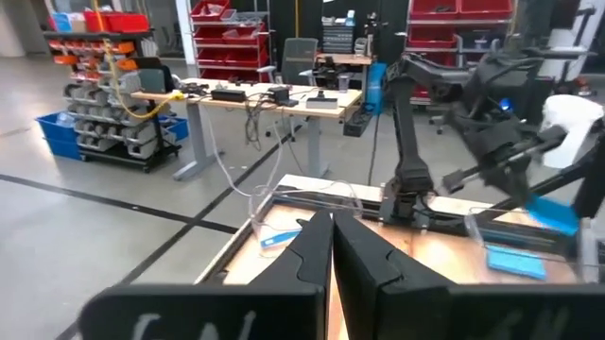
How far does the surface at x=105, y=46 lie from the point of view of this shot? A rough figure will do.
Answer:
Roughly 245cm.
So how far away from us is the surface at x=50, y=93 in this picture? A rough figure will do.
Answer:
It's about 476cm away.
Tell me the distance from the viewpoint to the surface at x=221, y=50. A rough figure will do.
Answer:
502cm.
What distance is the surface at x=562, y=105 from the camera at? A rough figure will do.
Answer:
284cm from the camera.
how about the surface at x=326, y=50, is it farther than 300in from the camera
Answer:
No.
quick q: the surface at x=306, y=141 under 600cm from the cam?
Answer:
Yes.
